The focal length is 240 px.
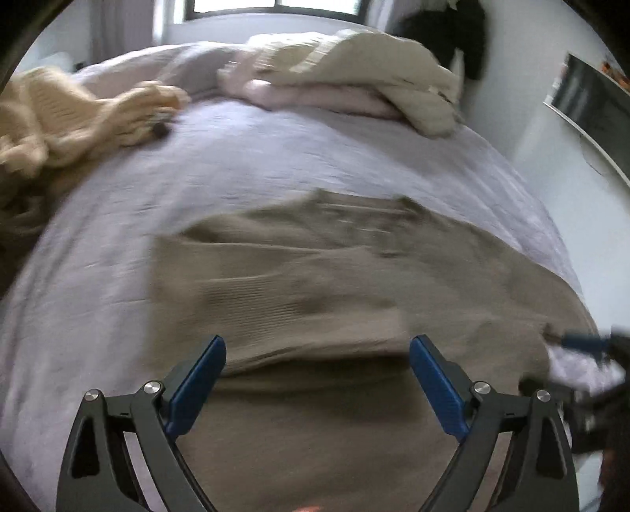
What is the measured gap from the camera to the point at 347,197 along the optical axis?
294mm

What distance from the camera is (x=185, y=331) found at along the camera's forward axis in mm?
175

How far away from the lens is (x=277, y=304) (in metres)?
0.202

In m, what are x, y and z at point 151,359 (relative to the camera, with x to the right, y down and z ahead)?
(-0.142, 0.079, 0.162)

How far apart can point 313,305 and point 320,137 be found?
1.005 feet

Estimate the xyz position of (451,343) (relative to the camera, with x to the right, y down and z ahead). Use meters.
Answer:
(0.132, 0.073, 0.201)

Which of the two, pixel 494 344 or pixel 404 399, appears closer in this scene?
pixel 404 399

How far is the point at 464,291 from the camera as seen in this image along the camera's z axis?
0.788 ft

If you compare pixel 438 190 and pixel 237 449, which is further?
pixel 438 190

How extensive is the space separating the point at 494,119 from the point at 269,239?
1656mm

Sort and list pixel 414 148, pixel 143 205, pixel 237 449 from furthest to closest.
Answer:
pixel 414 148 > pixel 143 205 > pixel 237 449

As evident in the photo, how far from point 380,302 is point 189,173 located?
30.5 cm

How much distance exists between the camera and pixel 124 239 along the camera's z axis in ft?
0.752

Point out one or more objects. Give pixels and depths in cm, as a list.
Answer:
- taupe sweater (354, 299): 21.6 cm
- bed (275, 166): 31.9 cm

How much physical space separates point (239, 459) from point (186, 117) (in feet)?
2.006

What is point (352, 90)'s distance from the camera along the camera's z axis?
427mm

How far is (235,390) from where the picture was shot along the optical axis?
0.519 ft

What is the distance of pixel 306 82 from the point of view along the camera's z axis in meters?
0.404
